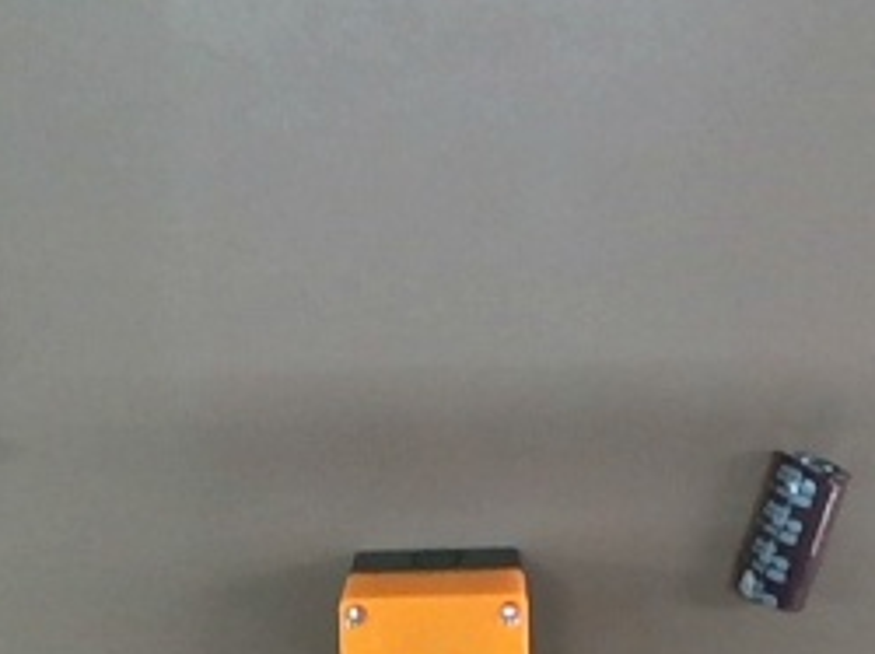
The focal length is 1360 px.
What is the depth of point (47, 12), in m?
0.543
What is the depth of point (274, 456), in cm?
56.7
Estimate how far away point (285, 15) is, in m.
0.545
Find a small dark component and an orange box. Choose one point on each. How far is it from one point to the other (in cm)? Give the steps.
Small dark component: at (799, 498), depth ≈ 54.8 cm
Orange box: at (435, 627), depth ≈ 51.3 cm
Offset across the image ≈ 15.2 cm
Depth offset = 54.8 − 51.3 = 3.5 cm
Distance = √(offset across the image² + depth offset²) = √(15.2² + 3.5²) = 15.6 cm
